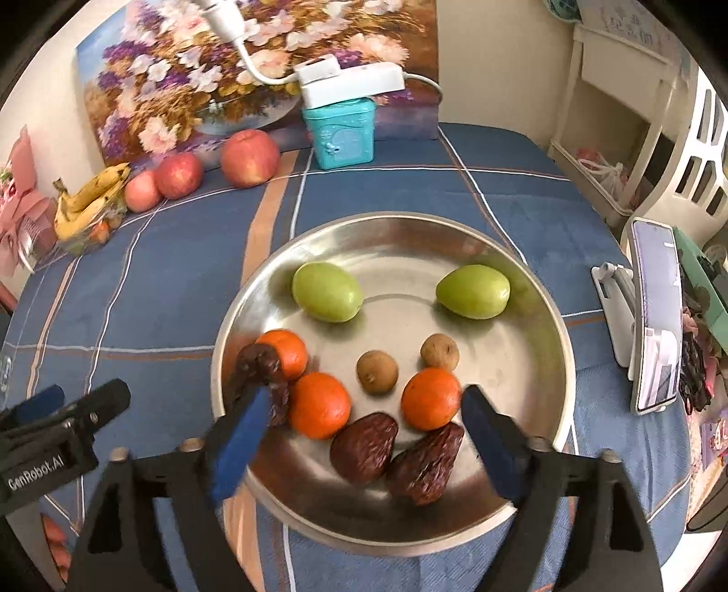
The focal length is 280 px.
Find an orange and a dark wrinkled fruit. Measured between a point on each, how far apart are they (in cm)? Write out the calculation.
Orange: pixel (319, 412), depth ≈ 14.0 cm
Dark wrinkled fruit: pixel (360, 455), depth ≈ 13.2 cm
Gap in the image plane ≈ 3.0 cm
Depth gap = 14.0 − 13.2 = 0.8 cm
Total distance = √(gap in the image plane² + depth gap²) = √(3.0² + 0.8²) = 3.1 cm
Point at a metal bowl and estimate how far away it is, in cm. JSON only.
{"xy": [517, 354], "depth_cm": 17.4}
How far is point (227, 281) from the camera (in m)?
0.225
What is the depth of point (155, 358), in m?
0.194
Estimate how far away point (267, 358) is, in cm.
13.0
